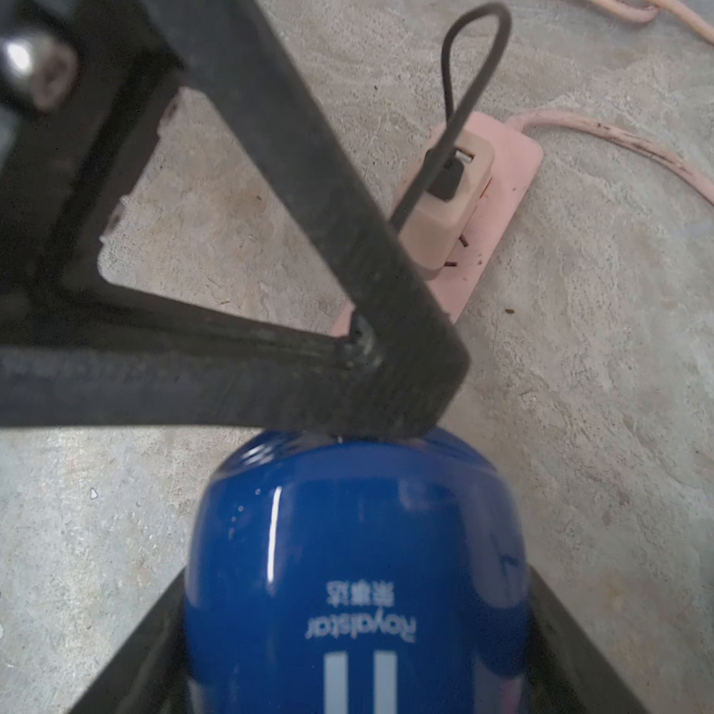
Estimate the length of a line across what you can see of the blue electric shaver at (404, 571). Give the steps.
Actual span ≈ 5.5 cm
Edges: (186, 571), (528, 571)
Span in the image = 528 − 186 = 342 px
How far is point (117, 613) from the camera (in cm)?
19.2
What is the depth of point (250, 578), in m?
0.068
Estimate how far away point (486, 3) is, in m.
0.303
